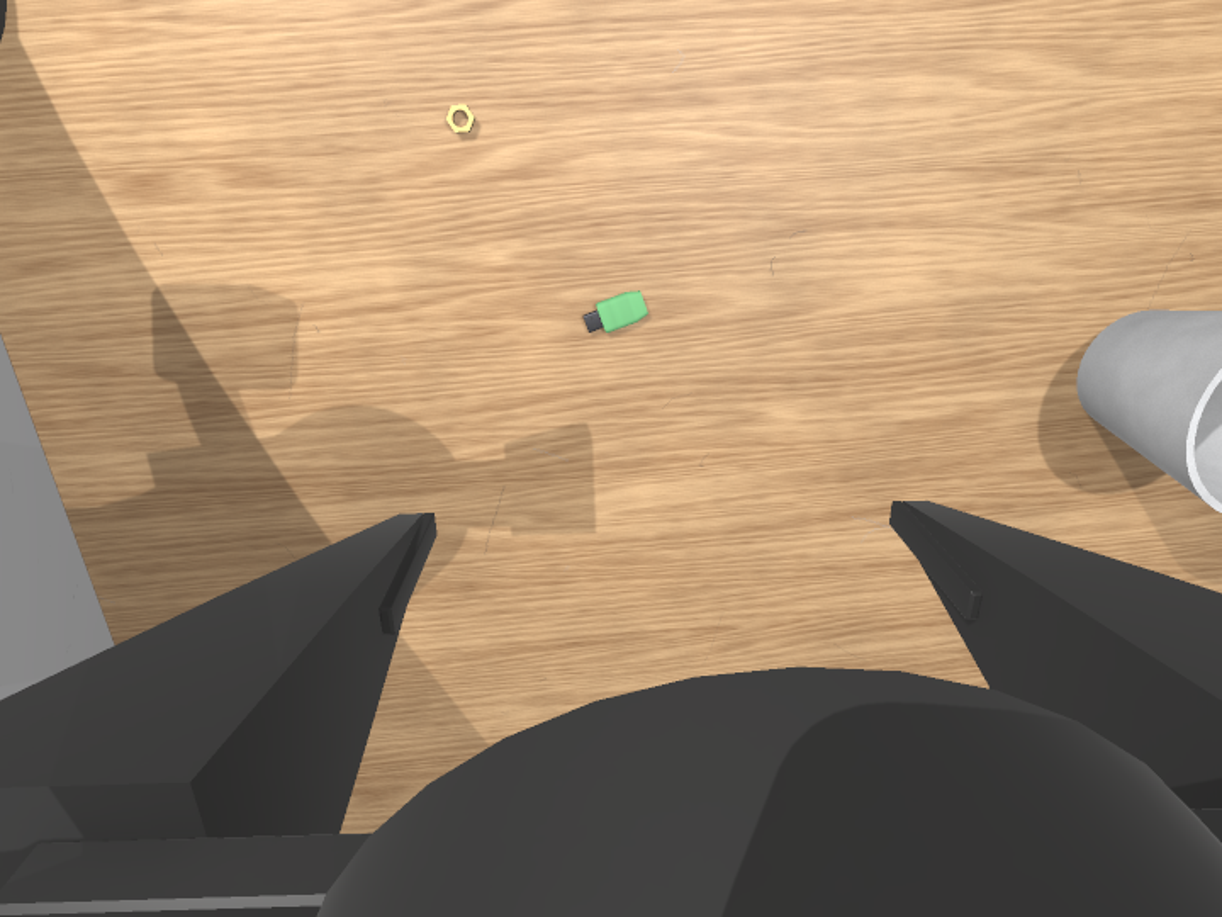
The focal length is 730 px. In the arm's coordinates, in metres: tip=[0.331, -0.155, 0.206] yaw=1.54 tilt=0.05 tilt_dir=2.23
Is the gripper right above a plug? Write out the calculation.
Plug: at (616, 313)
Going straight down, the gripper lands at: (607, 321)
Gap right in the picture ≈ 0.004 m
Gap up in the picture ≈ 0.004 m
Picture right, in the arm's axes = (cos(yaw), sin(yaw)) = (cos(1.54), sin(1.54)) = (0.031, 1.000)
Picture up, in the arm's axes = (-sin(yaw), cos(yaw)) = (-1.000, 0.031)
Move = gap right * picture right + gap up * picture up = 0.004 * (0.031, 1.000) + 0.004 * (-1.000, 0.031) = (-0.004, 0.004) m
Target = tip + move = (0.331, -0.155) + (-0.004, 0.004) = (0.327, -0.151) m
Distance to move = sqrt((-0.004)^2 + 0.004^2) = 0.006 m
Lined up (within 0.02 m)? 0.006 < 0.02, so yes
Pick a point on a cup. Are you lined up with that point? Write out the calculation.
Cup: at (1161, 393)
Going straight down, the gripper lands at: (607, 321)
Gap right in the picture ≈ 0.212 m
Gap up in the picture ≈ -0.023 m
Picture right, in the arm's axes = (cos(yaw), sin(yaw)) = (cos(1.54), sin(1.54)) = (0.031, 1.000)
Picture up, in the arm's axes = (-sin(yaw), cos(yaw)) = (-1.000, 0.031)
Move = gap right * picture right + gap up * picture up = 0.212 * (0.031, 1.000) + (-0.023) * (-1.000, 0.031) = (0.030, 0.211) m
Target = tip + move = (0.331, -0.155) + (0.030, 0.211) = (0.361, 0.056) m
Distance to move = sqrt(0.030^2 + 0.211^2) = 0.213 m
Lined up (within 0.02 m)? 0.213 >= 0.02, so no
